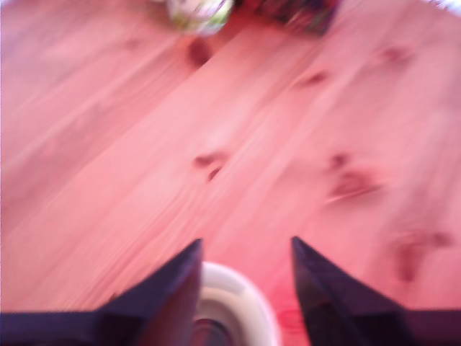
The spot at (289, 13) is 0.018 metres above the table.
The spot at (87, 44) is 0.000 metres above the table.
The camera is 0.251 metres above the table.
